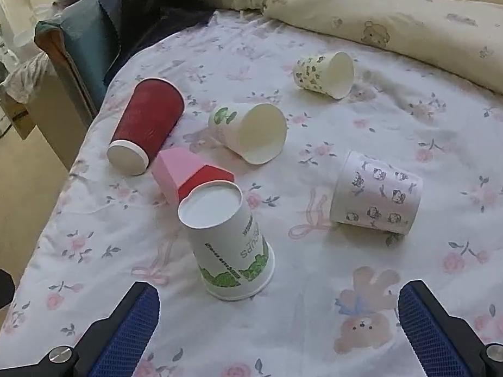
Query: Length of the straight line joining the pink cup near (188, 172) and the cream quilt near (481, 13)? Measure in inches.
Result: Roughly 21.8 inches.
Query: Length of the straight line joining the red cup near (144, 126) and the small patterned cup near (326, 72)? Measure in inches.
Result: Roughly 10.1 inches.
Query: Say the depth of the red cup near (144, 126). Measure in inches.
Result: Roughly 16.2 inches.
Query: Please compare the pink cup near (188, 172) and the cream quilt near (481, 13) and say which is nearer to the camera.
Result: The pink cup.
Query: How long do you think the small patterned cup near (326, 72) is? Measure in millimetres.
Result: Roughly 90 millimetres.
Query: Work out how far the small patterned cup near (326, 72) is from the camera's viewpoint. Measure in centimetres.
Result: Roughly 43.5 centimetres.
